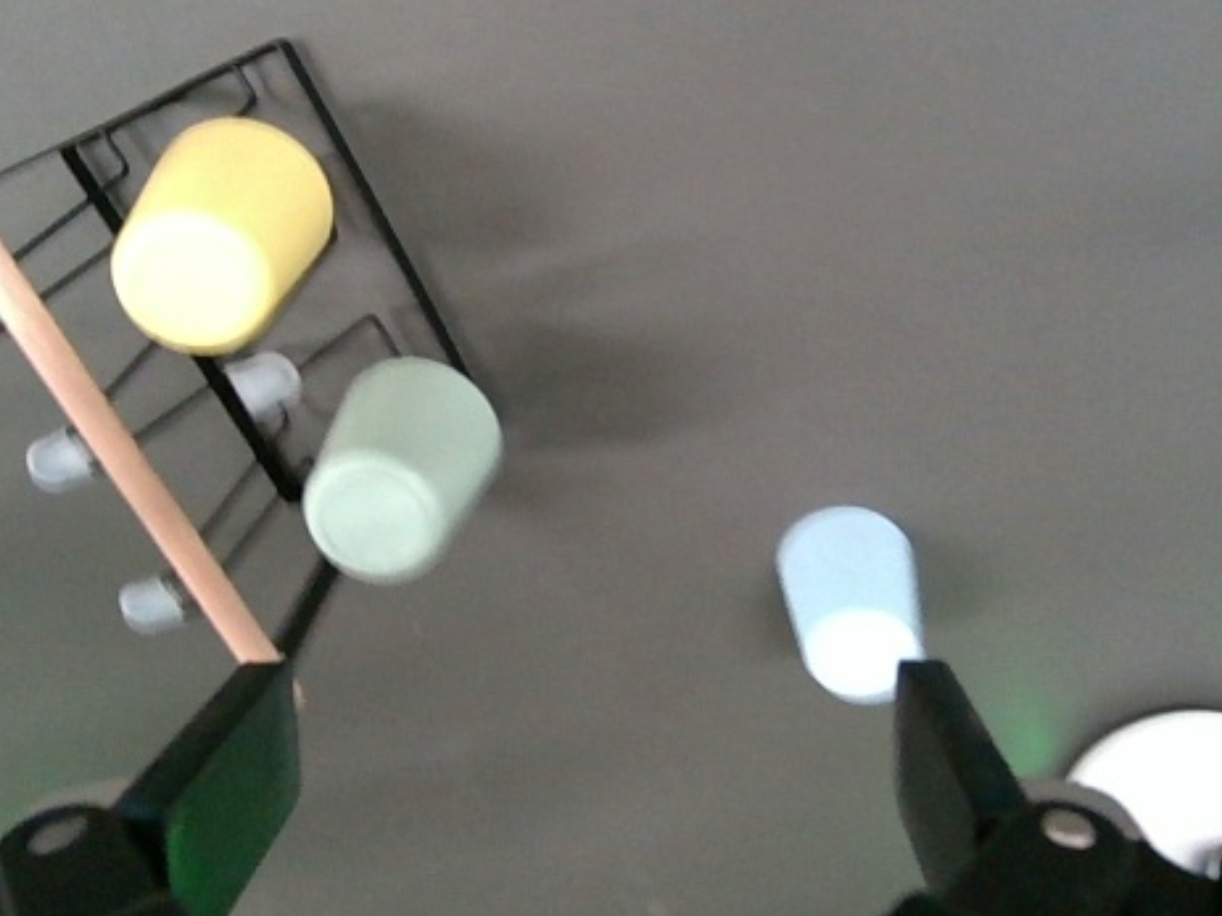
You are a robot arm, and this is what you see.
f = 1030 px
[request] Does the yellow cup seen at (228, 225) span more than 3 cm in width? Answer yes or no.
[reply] Yes.
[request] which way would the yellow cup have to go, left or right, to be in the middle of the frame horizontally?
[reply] right
